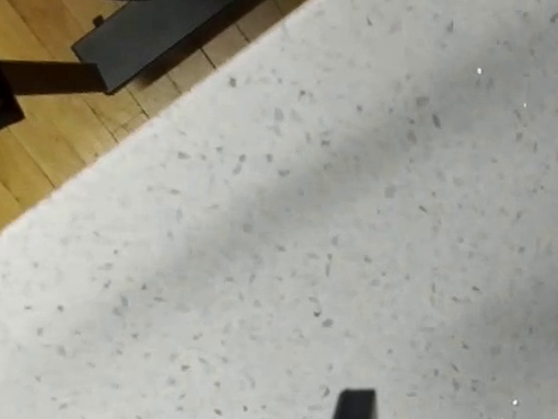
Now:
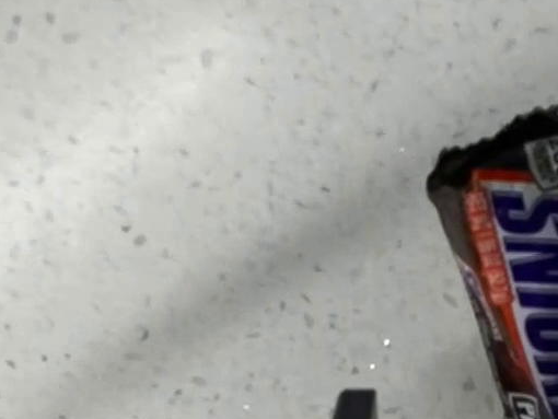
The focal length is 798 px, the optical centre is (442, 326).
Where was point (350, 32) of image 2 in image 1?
[504, 175]
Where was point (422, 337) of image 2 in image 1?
[543, 398]
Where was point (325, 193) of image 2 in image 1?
[476, 291]
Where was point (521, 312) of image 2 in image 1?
out of view
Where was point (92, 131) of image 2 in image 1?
[296, 242]
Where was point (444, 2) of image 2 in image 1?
out of view
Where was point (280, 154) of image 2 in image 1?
[443, 263]
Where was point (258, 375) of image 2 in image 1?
out of view
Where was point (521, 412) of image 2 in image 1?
out of view
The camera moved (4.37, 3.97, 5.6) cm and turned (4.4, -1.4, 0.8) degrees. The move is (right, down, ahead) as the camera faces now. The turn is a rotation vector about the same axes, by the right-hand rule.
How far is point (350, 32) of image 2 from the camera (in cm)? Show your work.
Same point in image 1: (504, 175)
Lens distortion: small
With the camera's turn undone = (504, 175) rotated by (-4.4, 1.4, -0.8) degrees = (521, 236)
Shift in y = 236 − 32 = 204 px
Pixels from centre = 236 − 326 = -90 px
Depth = (focal length × move down − pixels from centre × move ahead) / shift = (798 × 3.97 − (-90) × 5.6) / 204 = (3168.06 − (-504)) / 204 = 3672.06 / 204 = 18.0 cm
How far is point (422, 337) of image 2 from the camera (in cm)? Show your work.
Same point in image 1: (543, 398)
Lens distortion: small
With the camera's turn undone = (543, 398) rotated by (-4.4, 1.4, -0.8) degrees = (565, 459)
Shift in x = 565 − 422 = 143 px
Pixels from centre = 565 − 442 = 123 px
Depth = (focal length × move right − pixels from centre × move ahead) / shift = (798 × 4.37 − 123 × 5.6) / 143 = (3487.26 − 688.8) / 143 = 2798.46 / 143 = 19.6 cm
